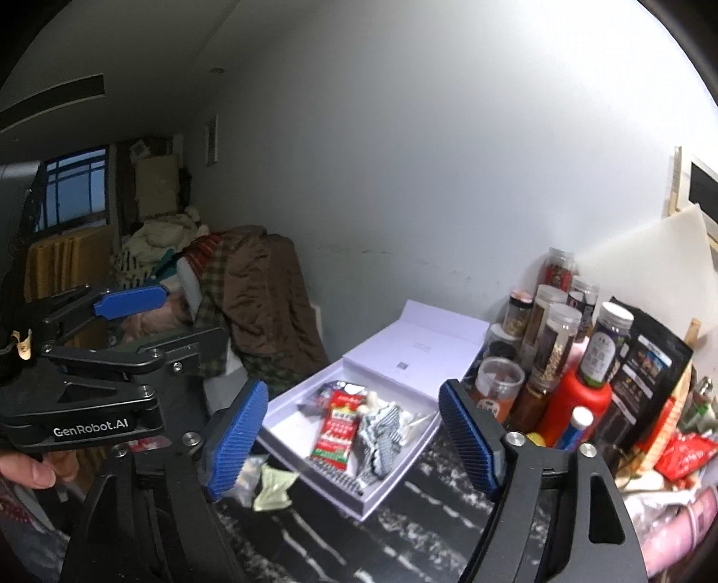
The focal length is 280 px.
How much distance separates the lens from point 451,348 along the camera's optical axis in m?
0.567

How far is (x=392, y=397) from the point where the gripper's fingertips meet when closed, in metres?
0.380

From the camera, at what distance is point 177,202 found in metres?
2.380

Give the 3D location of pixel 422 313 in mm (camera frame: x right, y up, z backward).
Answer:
(169, -17, -670)

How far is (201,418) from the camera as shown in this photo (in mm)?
1075

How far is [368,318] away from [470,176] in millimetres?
549

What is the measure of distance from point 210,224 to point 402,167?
1.798 metres

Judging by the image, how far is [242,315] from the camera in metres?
0.852

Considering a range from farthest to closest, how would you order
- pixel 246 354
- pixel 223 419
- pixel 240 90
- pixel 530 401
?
1. pixel 240 90
2. pixel 246 354
3. pixel 530 401
4. pixel 223 419

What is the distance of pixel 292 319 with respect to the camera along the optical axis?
103.0 centimetres

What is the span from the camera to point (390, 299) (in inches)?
32.55

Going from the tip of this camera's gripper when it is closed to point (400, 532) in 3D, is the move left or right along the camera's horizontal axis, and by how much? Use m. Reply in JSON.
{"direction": "right", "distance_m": 0.058}

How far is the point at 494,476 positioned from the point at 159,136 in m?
3.764

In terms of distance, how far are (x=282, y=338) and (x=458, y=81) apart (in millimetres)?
981

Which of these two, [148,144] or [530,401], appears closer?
[530,401]

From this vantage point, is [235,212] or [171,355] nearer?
[171,355]

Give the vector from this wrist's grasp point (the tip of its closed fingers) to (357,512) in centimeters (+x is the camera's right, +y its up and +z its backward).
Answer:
(0.3, -22.7, -15.2)

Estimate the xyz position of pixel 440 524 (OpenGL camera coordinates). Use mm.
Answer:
(113, -288, -268)

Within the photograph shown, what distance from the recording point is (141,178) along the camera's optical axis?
6.579ft

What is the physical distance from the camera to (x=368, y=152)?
0.730m

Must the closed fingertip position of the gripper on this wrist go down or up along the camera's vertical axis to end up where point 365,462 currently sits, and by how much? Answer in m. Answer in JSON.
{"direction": "down", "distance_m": 0.172}

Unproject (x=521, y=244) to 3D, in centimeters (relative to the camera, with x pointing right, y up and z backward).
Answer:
(36.1, 13.5, -51.0)

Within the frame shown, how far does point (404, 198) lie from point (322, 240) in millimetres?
381

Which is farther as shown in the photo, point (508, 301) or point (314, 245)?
point (314, 245)

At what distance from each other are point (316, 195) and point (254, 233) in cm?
26.0

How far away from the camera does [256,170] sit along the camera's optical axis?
3.982ft

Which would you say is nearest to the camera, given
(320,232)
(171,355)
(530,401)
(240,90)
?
(171,355)
